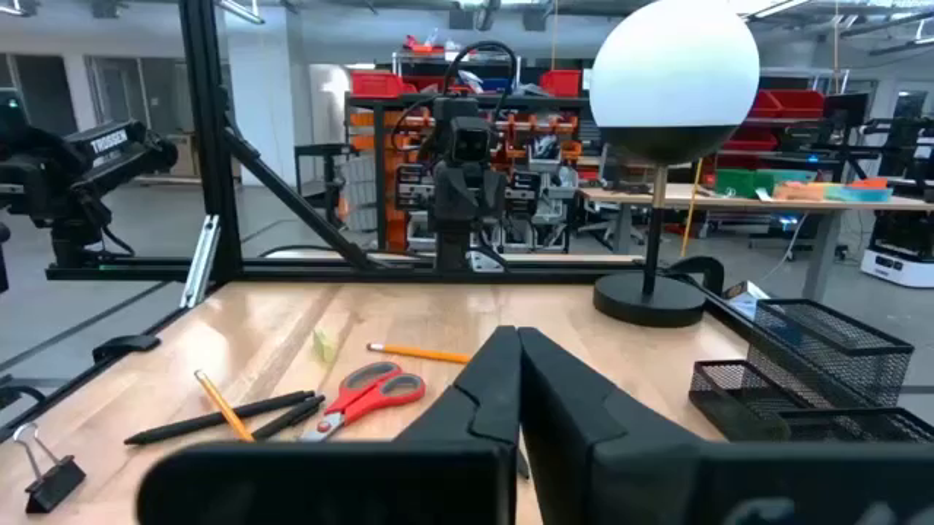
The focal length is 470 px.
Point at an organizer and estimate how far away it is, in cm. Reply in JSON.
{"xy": [835, 359], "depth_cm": 37.5}
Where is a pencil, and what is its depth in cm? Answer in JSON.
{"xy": [215, 395], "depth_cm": 41.1}
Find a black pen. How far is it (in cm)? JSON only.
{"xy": [164, 432], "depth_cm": 37.6}
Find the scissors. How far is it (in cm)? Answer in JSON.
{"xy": [377, 387], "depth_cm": 44.6}
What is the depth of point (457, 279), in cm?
76.2
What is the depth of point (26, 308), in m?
2.570
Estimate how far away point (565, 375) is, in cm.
7.8
